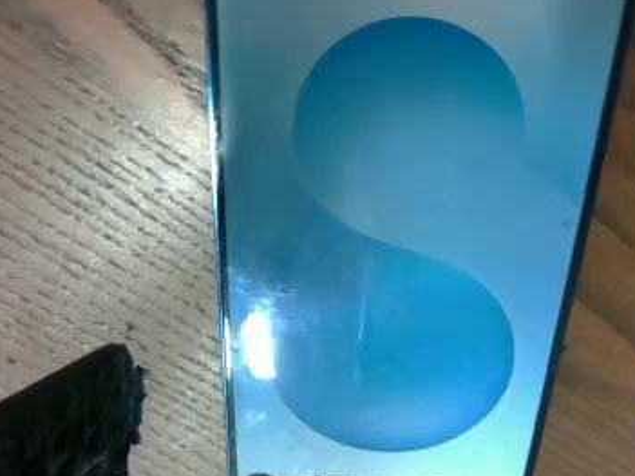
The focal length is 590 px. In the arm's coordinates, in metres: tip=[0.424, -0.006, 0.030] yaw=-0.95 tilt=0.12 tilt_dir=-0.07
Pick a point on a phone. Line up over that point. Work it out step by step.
Phone: at (409, 192)
Going straight down, the gripper lands at: (390, 284)
Error right in the image: about 0.004 m
Error up in the image: about 0.021 m
Image right, in the arm's axes = (cos(yaw), sin(yaw)) = (cos(-0.95), sin(-0.95)) = (0.582, -0.813)
Image up, in the arm's axes = (-sin(yaw), cos(yaw)) = (0.813, 0.582)
Move = error right * image right + error up * image up = 0.004 * (0.582, -0.813) + 0.021 * (0.813, 0.582) = (0.019, 0.009) m
New position = tip + move = (0.424, -0.006) + (0.019, 0.009) = (0.443, 0.003) m
Length of the move = sqrt(0.019^2 + 0.009^2) = 0.021 m
Lined up before the move (within 0.02 m)? 0.021 >= 0.02, so no
